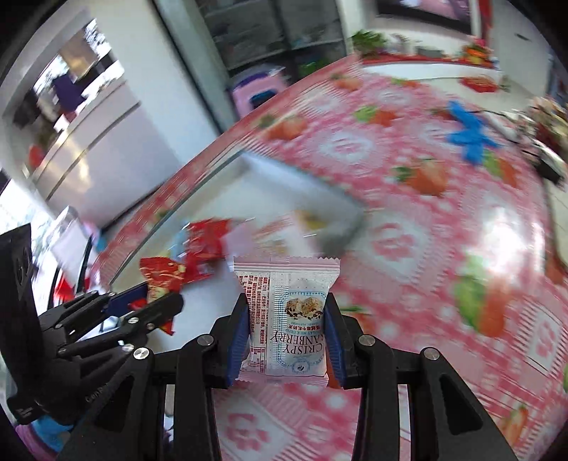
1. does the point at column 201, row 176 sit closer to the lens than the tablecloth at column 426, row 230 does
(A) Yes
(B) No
(B)
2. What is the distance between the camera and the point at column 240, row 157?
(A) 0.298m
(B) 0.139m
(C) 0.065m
(A)
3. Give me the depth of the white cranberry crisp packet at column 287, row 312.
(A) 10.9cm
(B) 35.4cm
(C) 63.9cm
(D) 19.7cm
(A)
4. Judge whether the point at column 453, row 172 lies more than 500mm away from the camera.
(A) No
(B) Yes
(A)
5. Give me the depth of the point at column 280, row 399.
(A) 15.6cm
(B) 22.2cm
(A)
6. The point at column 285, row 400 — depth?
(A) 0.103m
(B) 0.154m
(B)
